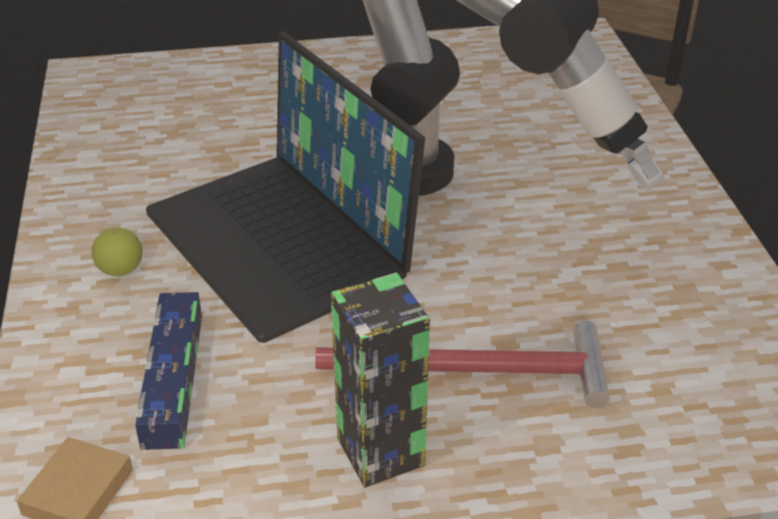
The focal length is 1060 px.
Query: So how far away from us is the box at x=381, y=377 in this picture? Measure in m. No need to be exact. Tell me briefly.
Result: I'd say 1.0 m.
Query: From the camera, how far is the hammer at x=521, y=362? Measure in m. No need to be exact. Tell me briefly.
Result: Somewhere near 1.2 m.
Query: Compute the depth of the laptop at x=305, y=203 in camera coordinates. Measure in m. No need to be exact. Tell me briefly.
Result: I'd estimate 1.4 m.
Query: Can you tell how far the spot at pixel x=615, y=250 is from the camera? Measure in m. No need to be exact. Tell me briefly.
Result: Roughly 1.3 m.
Query: Can you tell how far the spot at pixel x=258, y=309 is from the camera? Measure in m. No need to be exact. Tell me briefly.
Result: Approximately 1.2 m.
Query: Which object, the spot at pixel x=348, y=225 or the spot at pixel x=14, y=215, has more distance to the camera? Tell me briefly.
Result: Looks like the spot at pixel x=14, y=215.
Query: Find out if the spot at pixel x=254, y=157 is farther than 0.96 m from the camera
Answer yes or no.
Result: Yes
Query: Find the distance between the spot at pixel x=675, y=178 and the camera. Measure in m. No need to be exact. Tell me briefly.
Result: Around 1.5 m.
